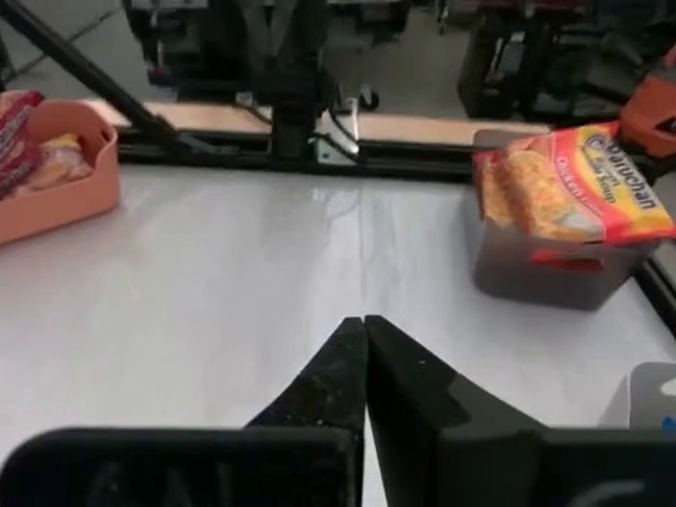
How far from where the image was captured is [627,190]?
389 mm

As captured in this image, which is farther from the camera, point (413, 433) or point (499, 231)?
point (499, 231)

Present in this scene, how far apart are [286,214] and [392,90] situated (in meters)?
2.563

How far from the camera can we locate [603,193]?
1.276 feet

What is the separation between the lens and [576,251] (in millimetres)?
378

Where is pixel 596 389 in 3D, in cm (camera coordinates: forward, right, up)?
(36.3, 20.1, -10.6)

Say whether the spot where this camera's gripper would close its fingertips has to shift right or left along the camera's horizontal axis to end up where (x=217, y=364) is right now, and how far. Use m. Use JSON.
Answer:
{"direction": "left", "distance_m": 0.099}

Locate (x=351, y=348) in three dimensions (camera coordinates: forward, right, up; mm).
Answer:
(86, 2, -18)

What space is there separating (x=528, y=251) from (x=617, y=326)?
0.373 ft

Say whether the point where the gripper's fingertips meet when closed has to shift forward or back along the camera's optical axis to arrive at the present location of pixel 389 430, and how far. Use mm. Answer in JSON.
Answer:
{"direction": "back", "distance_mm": 30}

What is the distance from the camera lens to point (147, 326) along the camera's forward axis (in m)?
0.372

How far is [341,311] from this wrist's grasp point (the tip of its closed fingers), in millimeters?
294

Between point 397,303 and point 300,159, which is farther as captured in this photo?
point 300,159

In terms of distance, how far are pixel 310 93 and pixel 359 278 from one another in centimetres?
21.7

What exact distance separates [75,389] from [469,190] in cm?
43.9

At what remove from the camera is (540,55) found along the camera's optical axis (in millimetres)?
2483

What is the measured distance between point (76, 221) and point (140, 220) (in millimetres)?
64

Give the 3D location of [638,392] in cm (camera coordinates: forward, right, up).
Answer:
(28.7, 18.5, -8.5)

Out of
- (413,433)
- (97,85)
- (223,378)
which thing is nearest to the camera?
(413,433)

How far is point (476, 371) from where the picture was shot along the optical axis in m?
0.366

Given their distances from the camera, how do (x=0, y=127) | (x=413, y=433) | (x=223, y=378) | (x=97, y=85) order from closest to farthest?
(x=413, y=433) → (x=223, y=378) → (x=0, y=127) → (x=97, y=85)

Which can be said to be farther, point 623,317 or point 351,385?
point 623,317

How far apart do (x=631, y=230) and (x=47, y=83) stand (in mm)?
3222

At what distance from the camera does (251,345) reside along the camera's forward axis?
366 mm

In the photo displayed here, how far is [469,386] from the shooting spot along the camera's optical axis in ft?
0.232

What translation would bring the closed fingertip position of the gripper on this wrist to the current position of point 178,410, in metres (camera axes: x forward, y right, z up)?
(0.209, -0.120, -0.093)

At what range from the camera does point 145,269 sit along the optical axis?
1.382 ft
